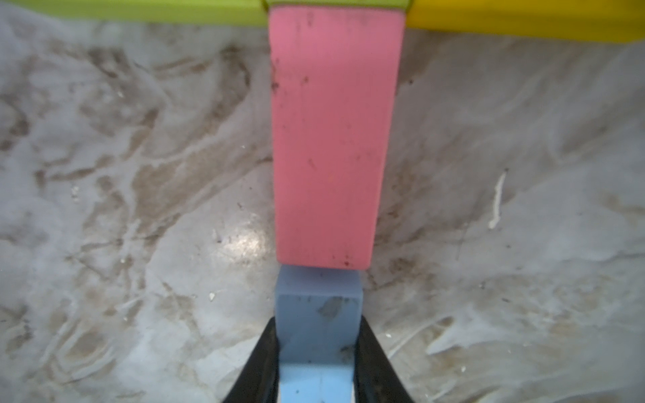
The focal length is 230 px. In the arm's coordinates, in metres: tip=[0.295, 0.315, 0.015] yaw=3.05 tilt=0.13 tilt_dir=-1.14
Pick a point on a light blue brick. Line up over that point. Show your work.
Light blue brick: pixel (319, 314)
Going straight down, the gripper lands at: (319, 328)
Gap right in the image ≈ 0.001 m
Gap up in the image ≈ 0.022 m
Image right, in the arm's axes = (cos(yaw), sin(yaw)) = (cos(3.05), sin(3.05)) = (-0.996, 0.091)
Image up, in the arm's axes = (-sin(yaw), cos(yaw)) = (-0.091, -0.996)
Move = gap right * image right + gap up * image up = 0.001 * (-0.996, 0.091) + 0.022 * (-0.091, -0.996) = (-0.003, -0.022) m
Target = tip + move = (0.295, 0.315) + (-0.003, -0.022) = (0.292, 0.293) m
Length of the move = sqrt((-0.003)^2 + (-0.022)^2) = 0.022 m
Lined up already (within 0.02 m)? 0.022 >= 0.02, so no
